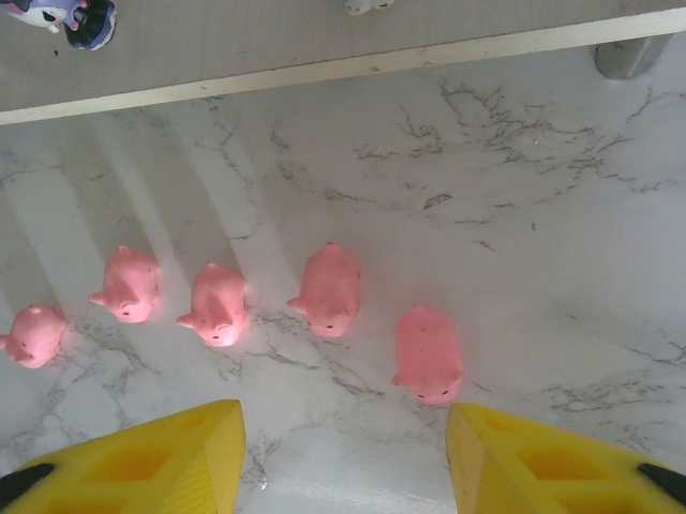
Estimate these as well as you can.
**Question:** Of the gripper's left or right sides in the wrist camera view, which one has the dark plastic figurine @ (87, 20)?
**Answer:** left

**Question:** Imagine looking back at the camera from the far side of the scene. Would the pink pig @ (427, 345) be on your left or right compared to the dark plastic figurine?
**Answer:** left

